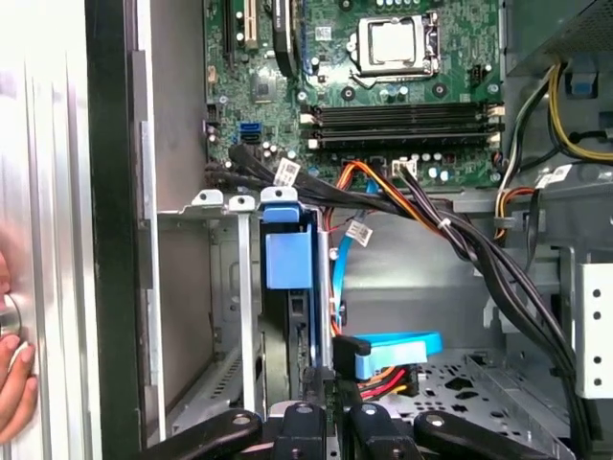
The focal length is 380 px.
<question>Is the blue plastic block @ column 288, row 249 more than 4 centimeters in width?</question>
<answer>No</answer>
